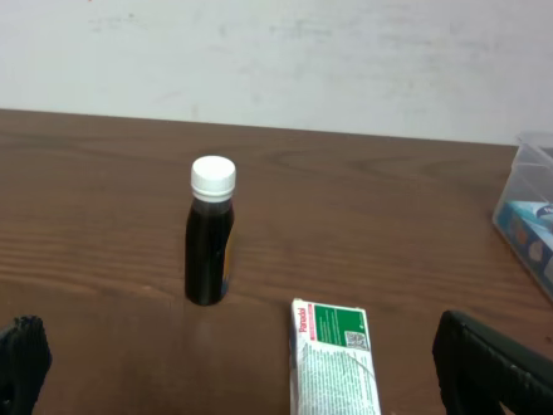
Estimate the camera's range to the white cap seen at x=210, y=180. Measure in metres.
0.267 meters
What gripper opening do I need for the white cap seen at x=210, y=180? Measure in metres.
0.028 meters
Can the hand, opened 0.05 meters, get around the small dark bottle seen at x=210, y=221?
yes
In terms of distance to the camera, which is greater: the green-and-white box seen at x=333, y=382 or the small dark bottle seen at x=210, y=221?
the small dark bottle
